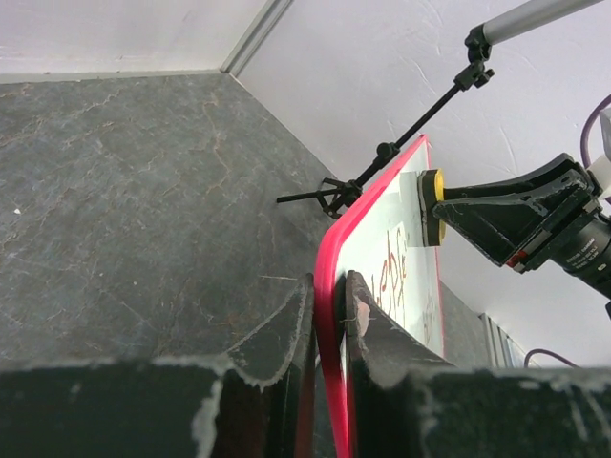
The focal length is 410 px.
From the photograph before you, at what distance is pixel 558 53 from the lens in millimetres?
650

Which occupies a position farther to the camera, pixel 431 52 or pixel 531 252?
pixel 431 52

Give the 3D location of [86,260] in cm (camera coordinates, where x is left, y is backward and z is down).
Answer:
(16.7, -32.7, 2.4)

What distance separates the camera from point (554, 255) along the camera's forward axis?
0.339 metres

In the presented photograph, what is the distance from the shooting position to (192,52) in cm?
67.8

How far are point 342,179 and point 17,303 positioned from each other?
0.637 meters

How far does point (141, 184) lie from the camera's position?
0.425 metres

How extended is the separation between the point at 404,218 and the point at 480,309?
664mm

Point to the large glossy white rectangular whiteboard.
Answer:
[416,286]

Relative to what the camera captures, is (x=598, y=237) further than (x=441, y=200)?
No

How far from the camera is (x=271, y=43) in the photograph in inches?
31.09

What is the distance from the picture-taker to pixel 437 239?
1.231ft

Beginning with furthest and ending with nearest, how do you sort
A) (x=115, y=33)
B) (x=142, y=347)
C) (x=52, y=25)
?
1. (x=115, y=33)
2. (x=52, y=25)
3. (x=142, y=347)

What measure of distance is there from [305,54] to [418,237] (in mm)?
560

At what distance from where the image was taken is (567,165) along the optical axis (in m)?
0.341

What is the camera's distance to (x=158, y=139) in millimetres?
495

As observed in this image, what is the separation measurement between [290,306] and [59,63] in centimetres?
48.3

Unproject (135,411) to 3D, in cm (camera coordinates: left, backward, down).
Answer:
(1.3, -3.3, 1.4)
